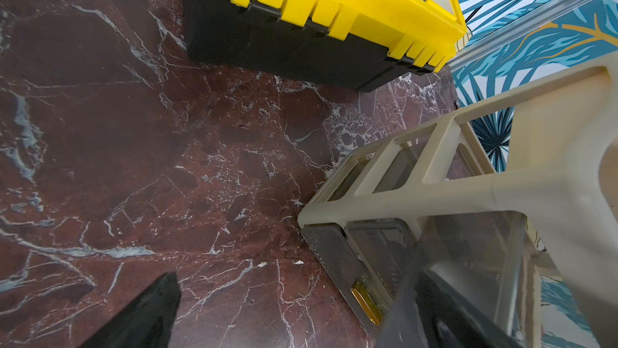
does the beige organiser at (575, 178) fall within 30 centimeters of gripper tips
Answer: yes
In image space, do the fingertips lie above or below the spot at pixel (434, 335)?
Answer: above
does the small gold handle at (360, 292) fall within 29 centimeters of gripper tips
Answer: yes
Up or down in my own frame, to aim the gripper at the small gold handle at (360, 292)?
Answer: down
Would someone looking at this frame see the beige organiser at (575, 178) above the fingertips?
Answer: yes
